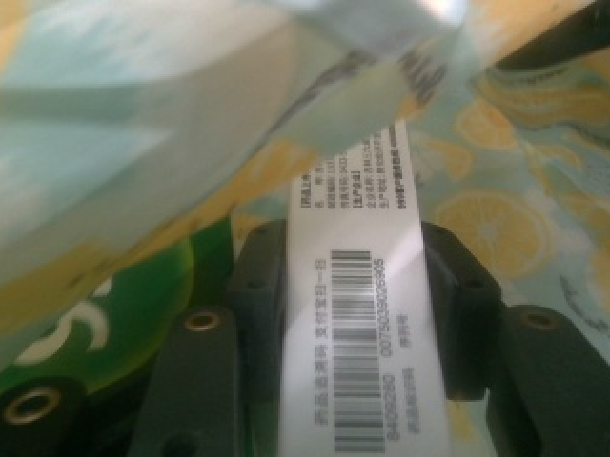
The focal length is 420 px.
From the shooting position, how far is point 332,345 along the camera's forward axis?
0.231 feet

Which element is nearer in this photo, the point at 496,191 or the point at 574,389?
the point at 574,389

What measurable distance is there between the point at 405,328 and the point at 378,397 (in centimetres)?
1.3

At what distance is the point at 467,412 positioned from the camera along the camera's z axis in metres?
0.155

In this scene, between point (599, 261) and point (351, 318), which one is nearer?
point (351, 318)

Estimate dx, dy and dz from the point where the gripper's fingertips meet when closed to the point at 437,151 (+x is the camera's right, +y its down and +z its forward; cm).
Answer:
(6.0, -4.8, 10.5)

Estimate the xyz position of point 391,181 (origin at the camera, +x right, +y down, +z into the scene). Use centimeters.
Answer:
(2.0, -1.1, 9.4)

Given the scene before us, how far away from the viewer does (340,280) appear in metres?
0.078

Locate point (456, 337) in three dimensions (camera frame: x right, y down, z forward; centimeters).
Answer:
(2.6, 1.9, 7.0)

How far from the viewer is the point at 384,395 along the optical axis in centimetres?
6.6

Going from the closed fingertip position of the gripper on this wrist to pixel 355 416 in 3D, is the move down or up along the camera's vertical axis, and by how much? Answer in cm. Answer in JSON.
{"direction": "down", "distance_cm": 2.2}

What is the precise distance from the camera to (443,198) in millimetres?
203

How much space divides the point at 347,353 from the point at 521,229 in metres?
0.161

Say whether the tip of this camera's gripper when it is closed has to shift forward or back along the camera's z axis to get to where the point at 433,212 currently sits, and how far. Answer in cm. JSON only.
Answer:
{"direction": "forward", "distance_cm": 8.5}

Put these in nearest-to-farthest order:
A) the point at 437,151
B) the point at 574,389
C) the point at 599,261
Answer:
the point at 574,389
the point at 599,261
the point at 437,151

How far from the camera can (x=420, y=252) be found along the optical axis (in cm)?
8.2

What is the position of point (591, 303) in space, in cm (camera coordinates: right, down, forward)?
(12.4, 3.3, 17.7)

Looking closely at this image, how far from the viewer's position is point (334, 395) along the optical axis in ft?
0.216

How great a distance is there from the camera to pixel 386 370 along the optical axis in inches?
2.66

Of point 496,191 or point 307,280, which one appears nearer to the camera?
point 307,280

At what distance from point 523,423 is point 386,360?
0.023 m

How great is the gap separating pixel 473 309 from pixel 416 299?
1.1cm

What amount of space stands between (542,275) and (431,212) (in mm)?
56

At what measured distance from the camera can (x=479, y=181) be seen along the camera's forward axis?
0.210 m

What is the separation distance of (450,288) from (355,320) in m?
0.017

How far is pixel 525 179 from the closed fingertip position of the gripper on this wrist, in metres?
0.146

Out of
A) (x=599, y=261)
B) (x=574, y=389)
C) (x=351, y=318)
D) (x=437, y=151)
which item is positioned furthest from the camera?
(x=437, y=151)
